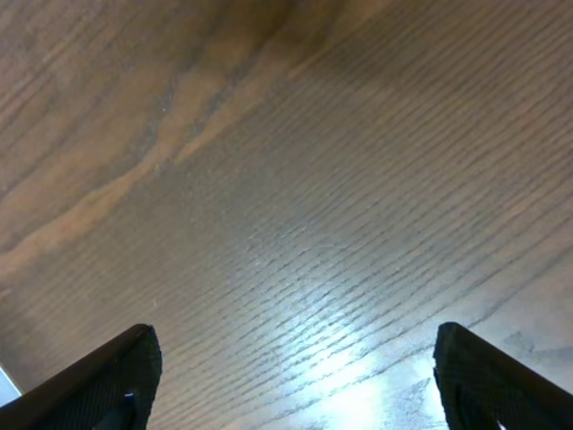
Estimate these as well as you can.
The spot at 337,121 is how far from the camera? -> Roughly 19.7 centimetres
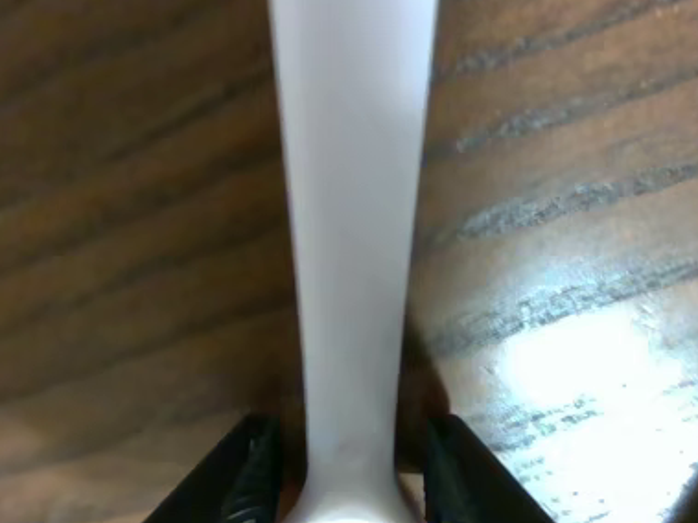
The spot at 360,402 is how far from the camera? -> Roughly 9.1 centimetres
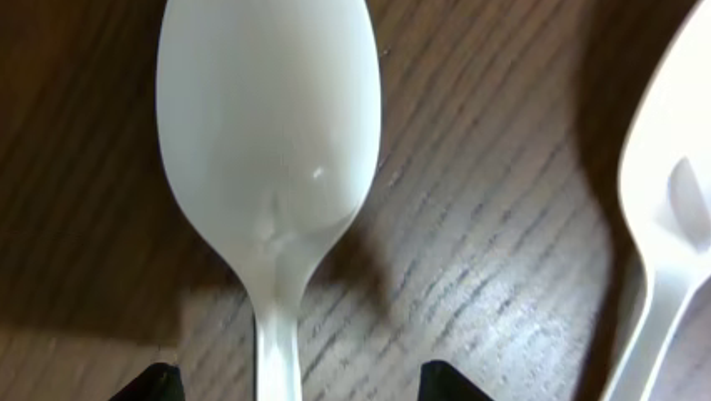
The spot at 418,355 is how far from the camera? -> Roughly 11.2 centimetres
